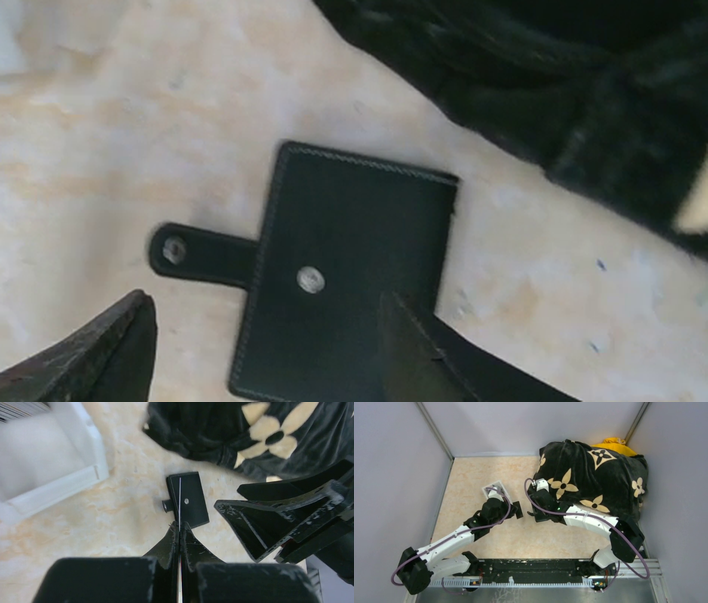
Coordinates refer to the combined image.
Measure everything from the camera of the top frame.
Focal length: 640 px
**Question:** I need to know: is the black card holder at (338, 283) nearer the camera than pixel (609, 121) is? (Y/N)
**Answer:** N.

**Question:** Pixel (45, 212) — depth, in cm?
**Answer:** 27 cm.

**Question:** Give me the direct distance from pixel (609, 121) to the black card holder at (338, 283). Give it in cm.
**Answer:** 11 cm.

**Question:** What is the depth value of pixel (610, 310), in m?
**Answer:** 0.28 m.

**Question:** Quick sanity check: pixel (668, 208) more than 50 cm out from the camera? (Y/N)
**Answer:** N.

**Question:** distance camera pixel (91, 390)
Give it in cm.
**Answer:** 9 cm.

